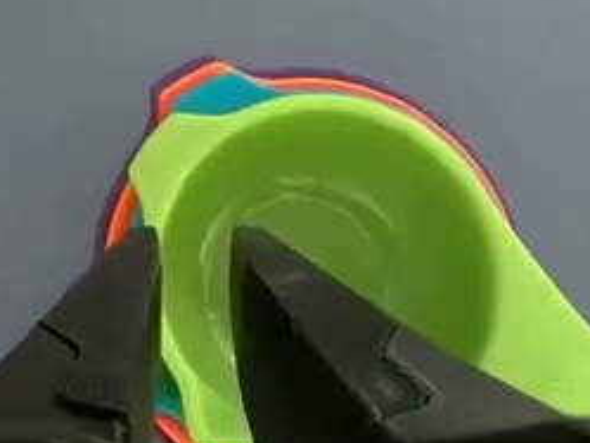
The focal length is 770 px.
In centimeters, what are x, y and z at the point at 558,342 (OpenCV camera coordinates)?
(4.2, 1.9, 14.2)

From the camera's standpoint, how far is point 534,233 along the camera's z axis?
21.9 cm

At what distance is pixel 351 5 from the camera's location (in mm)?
221

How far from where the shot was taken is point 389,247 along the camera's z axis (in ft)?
0.515

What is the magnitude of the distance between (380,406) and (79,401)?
0.024 meters

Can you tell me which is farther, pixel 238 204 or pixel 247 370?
pixel 238 204

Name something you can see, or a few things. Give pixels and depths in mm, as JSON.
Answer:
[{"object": "green cup", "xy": [335, 249], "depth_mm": 157}]

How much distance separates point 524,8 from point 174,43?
98 mm

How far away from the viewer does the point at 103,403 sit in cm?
6.2

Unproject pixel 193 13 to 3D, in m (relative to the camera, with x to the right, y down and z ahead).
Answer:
(-0.029, -0.059, 0.214)

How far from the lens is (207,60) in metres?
0.212

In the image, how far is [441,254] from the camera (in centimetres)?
15.1

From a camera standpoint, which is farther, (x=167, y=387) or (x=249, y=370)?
(x=167, y=387)

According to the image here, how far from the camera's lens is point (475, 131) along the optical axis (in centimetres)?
22.1

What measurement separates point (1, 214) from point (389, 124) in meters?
0.109

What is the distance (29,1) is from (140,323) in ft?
0.526

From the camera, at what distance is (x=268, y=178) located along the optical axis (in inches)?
6.03
